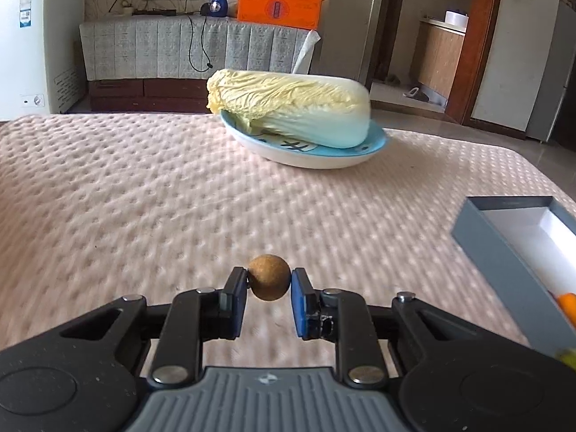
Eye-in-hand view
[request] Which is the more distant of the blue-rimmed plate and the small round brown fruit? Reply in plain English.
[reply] The more distant is the blue-rimmed plate.
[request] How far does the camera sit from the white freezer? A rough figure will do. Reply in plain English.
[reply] Roughly 1079 millimeters.
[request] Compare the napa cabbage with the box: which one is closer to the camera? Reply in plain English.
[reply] The box is closest.
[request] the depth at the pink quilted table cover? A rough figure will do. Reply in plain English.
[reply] Estimated at 262 millimeters.
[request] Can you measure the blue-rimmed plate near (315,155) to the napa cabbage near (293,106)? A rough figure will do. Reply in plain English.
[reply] ~71 millimeters
